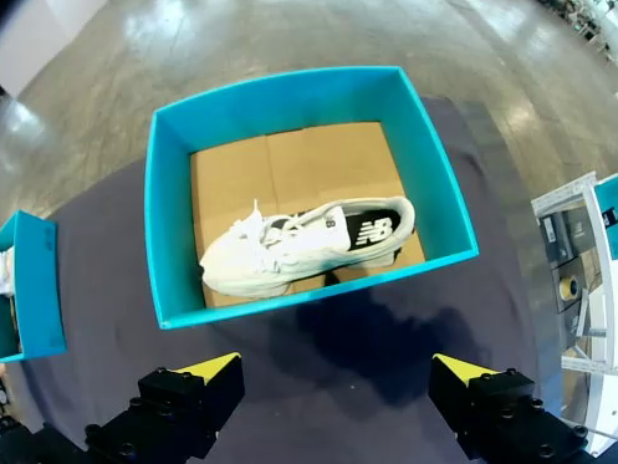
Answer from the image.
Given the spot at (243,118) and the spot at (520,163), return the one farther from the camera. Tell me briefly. The spot at (520,163) is farther.
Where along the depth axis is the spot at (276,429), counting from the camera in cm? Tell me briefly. Maybe 32.6 centimetres.
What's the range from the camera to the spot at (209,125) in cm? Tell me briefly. Roughly 37.5 centimetres from the viewpoint.
